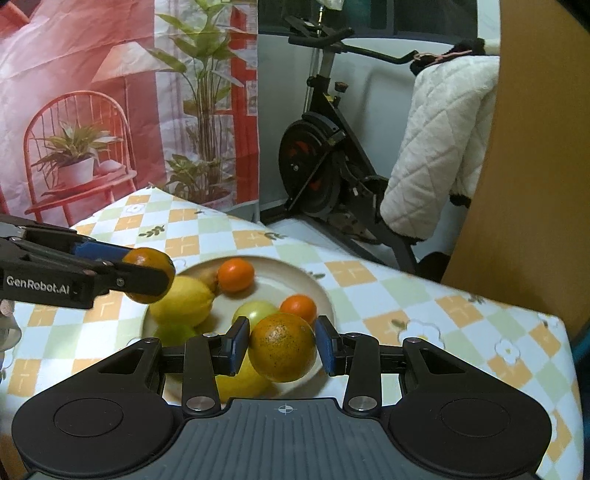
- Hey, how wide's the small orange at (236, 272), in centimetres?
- 4.2cm.
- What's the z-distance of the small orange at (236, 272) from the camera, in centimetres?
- 30.5cm.
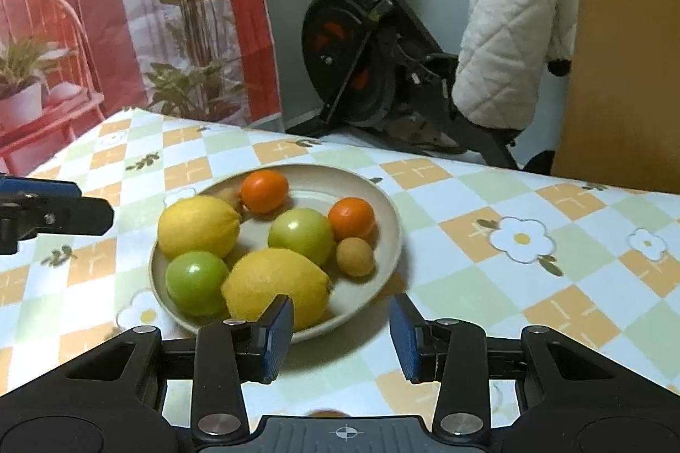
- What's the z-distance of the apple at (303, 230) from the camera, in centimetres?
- 27.8cm.
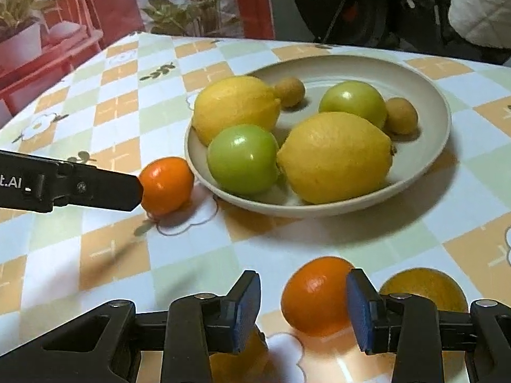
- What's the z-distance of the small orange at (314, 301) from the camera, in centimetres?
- 17.1cm.
